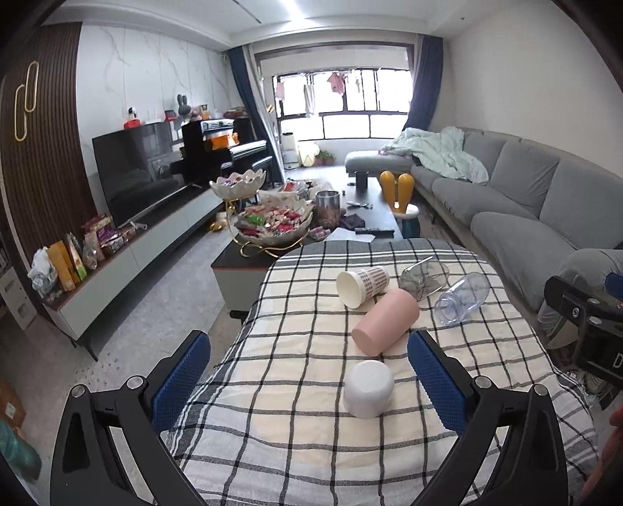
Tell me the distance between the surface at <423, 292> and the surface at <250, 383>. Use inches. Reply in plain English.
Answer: Going straight from the surface at <423, 292> to the surface at <250, 383> covers 14.3 inches.
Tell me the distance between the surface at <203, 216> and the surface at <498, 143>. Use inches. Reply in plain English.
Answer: Going straight from the surface at <203, 216> to the surface at <498, 143> covers 110.7 inches.
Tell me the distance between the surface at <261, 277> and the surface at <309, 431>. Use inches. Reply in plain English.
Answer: Going straight from the surface at <261, 277> to the surface at <309, 431> covers 22.8 inches.
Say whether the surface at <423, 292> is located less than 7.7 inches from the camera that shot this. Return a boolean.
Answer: false
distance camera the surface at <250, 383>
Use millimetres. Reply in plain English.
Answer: The estimated depth of the surface at <250, 383> from the camera is 329 millimetres.
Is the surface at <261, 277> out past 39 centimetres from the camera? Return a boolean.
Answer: true
